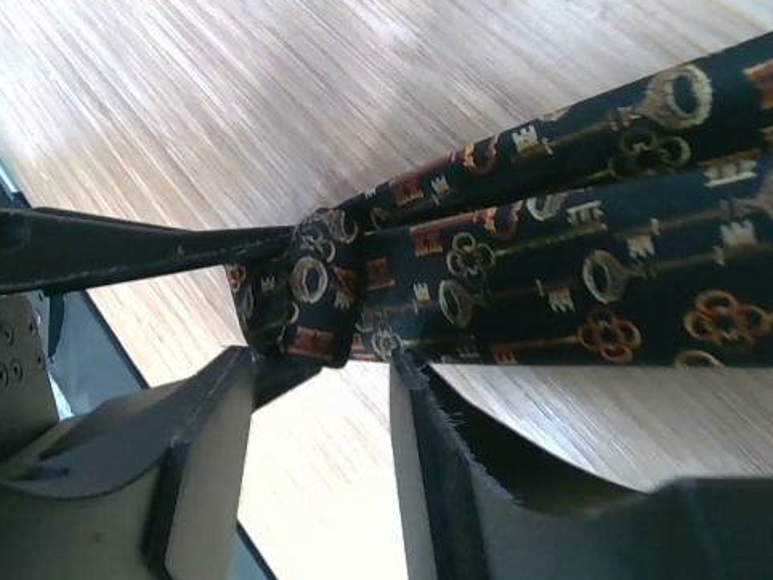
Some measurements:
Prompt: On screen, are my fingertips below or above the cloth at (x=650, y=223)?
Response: below

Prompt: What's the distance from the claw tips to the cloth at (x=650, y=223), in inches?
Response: 3.1 in

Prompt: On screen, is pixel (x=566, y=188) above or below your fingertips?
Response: above

